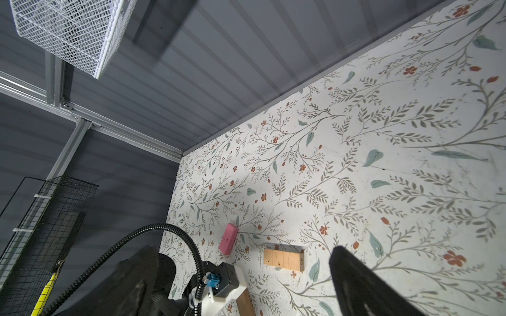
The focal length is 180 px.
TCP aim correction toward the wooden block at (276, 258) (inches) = right by 2.4, down by 8.2
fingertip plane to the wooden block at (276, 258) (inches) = 5.5
